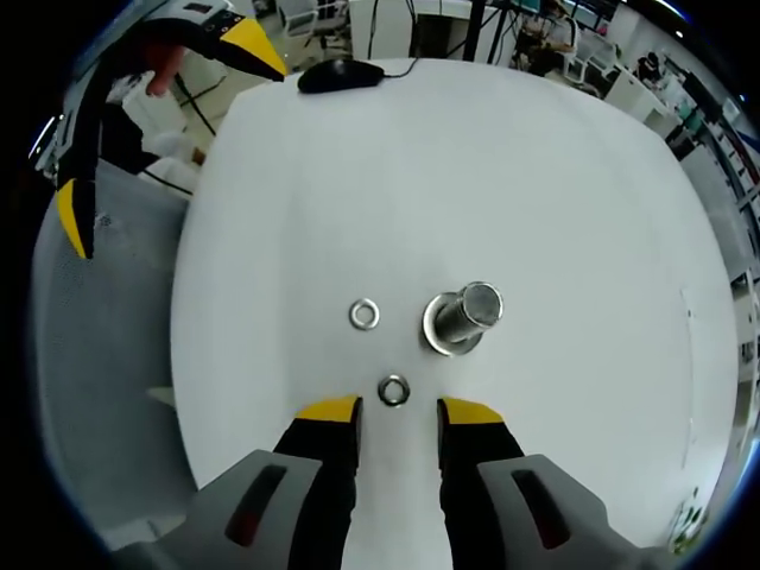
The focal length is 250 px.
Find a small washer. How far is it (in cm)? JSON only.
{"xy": [394, 380], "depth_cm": 14.4}
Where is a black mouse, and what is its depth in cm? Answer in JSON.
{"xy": [360, 77], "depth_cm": 22.6}
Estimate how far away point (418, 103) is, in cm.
22.6
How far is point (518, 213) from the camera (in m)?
0.180
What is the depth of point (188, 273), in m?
0.169
